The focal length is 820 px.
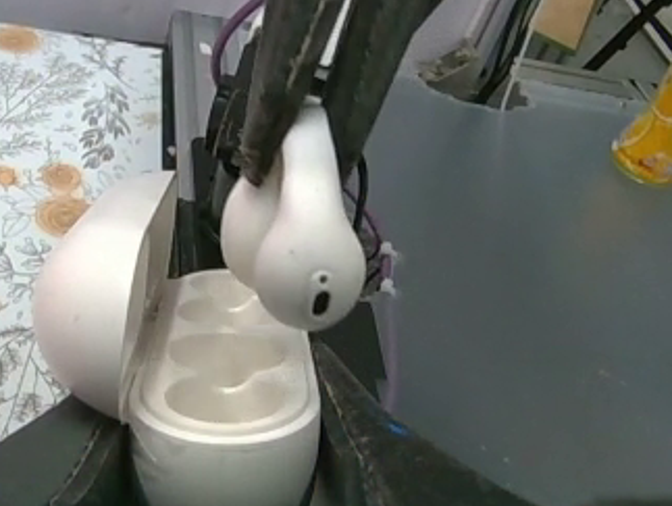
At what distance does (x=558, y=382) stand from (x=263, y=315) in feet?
1.57

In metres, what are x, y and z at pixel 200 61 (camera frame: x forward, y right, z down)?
(0.695, -0.116, -0.165)

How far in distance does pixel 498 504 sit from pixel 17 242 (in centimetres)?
46.8

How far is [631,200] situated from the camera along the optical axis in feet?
2.48

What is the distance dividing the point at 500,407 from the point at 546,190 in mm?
261

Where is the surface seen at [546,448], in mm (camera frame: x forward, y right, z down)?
(512, 126, 119)

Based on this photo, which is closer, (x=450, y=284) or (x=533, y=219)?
(x=450, y=284)

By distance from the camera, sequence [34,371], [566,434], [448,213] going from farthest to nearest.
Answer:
[448,213], [566,434], [34,371]

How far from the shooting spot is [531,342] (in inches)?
22.72

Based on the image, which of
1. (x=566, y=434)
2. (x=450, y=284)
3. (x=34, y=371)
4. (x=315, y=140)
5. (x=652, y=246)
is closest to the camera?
(x=315, y=140)

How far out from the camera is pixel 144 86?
656 millimetres

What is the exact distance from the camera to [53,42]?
66.2 centimetres

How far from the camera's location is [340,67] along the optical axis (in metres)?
0.10

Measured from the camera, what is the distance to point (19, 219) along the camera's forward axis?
0.51 meters

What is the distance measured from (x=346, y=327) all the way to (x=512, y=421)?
0.12 meters

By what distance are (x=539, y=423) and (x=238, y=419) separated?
0.46 m

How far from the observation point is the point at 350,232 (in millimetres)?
93

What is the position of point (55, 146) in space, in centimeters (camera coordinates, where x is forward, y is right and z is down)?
(56.7, -20.1, -7.6)

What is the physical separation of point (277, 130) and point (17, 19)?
0.70 metres

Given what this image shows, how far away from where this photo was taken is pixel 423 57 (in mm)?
816

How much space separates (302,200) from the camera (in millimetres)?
91

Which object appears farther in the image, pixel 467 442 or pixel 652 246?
pixel 652 246

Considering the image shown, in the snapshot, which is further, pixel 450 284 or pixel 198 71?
pixel 198 71
